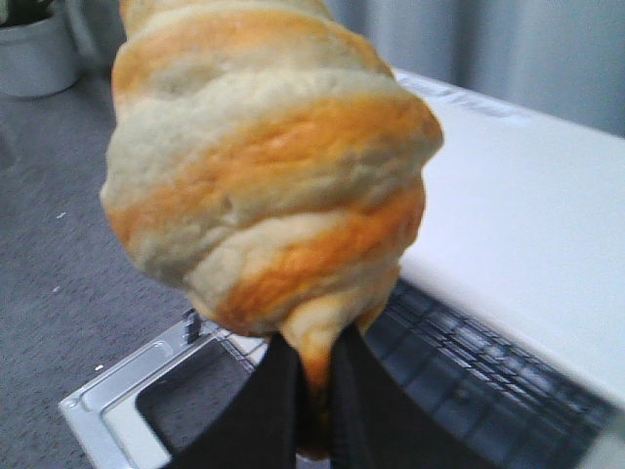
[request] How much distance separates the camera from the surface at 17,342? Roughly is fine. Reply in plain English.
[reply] Seen from the camera, the surface at 17,342 lies at a depth of 447 mm.
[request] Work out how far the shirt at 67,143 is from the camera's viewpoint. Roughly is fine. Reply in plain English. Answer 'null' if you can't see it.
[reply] null
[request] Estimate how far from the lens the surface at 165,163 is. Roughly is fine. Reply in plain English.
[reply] The surface at 165,163 has a depth from the camera of 92 mm.
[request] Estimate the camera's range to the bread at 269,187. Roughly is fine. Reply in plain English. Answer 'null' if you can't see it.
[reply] Measured from the camera, the bread at 269,187 is 91 mm away.
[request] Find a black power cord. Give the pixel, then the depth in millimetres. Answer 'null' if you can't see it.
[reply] null
